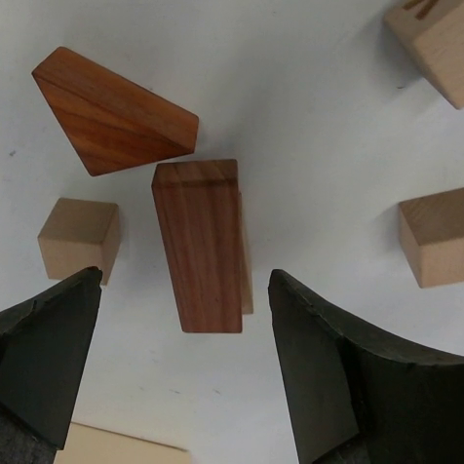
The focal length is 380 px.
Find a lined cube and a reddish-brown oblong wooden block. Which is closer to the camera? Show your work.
Lined cube: pixel (79, 235), depth: about 17.4 cm
Reddish-brown oblong wooden block: pixel (196, 193), depth: about 13.0 cm
Compare the depths: 13.0 < 17.4
Answer: reddish-brown oblong wooden block
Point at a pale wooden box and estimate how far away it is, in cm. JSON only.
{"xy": [449, 34], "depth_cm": 10.6}
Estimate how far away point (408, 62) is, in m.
0.14
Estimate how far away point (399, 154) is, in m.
0.16
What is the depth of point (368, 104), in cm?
15.0
